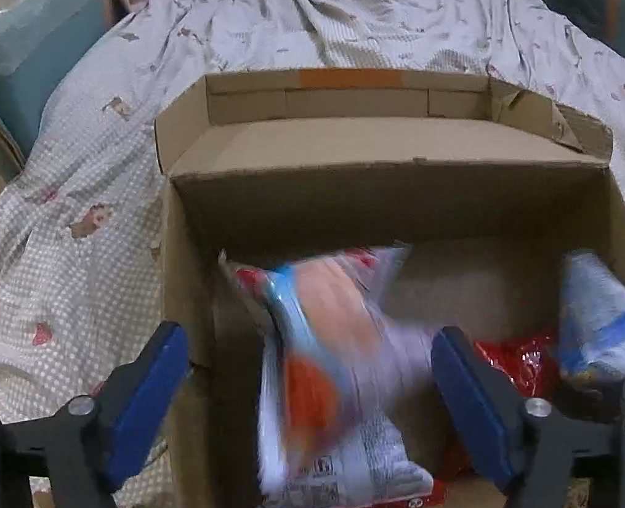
Prompt: How long would a straight line from the surface at column 127, row 159 to the surface at column 172, row 370 be (centimeters)?
Response: 34.4 cm or so.

Prompt: Tell me the distance from the camera to the red bag @ column 521, row 358. [centimeters]
Response: 20.2 cm.

Prompt: How far into the scene is the open cardboard box @ column 386, row 198, counting from the camera (centimeters)?
Response: Around 20.7 cm.

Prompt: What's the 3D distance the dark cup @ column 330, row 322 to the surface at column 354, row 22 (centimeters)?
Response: I don't see a dark cup.

Prompt: I'd like the distance from the camera to the surface at column 507, row 188. [centimeters]
Response: The surface at column 507, row 188 sits about 21.4 cm away.

